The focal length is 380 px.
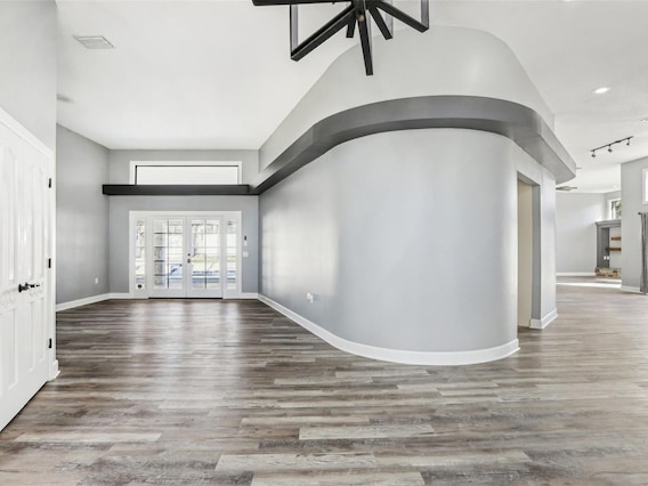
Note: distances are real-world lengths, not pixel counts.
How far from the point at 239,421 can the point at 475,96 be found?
354 centimetres

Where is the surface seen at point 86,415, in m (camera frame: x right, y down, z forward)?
(-1.71, 1.24, 2.73)

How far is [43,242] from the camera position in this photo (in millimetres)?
3271

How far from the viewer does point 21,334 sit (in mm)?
2806

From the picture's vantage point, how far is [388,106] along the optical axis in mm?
3717

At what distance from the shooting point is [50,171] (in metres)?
3.42

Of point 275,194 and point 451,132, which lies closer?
point 451,132

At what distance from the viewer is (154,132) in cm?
746

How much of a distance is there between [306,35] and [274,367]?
3389 mm

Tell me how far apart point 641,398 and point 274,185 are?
6.18 meters

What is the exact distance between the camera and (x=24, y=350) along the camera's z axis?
288 cm

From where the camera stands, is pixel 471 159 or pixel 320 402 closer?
pixel 320 402

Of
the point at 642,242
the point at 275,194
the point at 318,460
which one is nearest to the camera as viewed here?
the point at 318,460

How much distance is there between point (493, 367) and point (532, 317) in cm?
232

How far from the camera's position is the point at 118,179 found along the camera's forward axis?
8804 mm

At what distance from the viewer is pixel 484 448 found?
7.38 ft

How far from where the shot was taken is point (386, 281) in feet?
13.0

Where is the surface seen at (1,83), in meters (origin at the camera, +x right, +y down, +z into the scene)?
(-2.16, -1.07, 2.55)

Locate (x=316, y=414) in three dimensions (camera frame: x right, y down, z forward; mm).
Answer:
(-52, 1239, 2712)

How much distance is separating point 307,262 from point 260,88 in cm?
257

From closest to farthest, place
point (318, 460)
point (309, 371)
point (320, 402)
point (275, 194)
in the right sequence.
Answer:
point (318, 460)
point (320, 402)
point (309, 371)
point (275, 194)

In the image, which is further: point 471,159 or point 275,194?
point 275,194

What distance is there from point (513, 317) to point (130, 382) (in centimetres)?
402
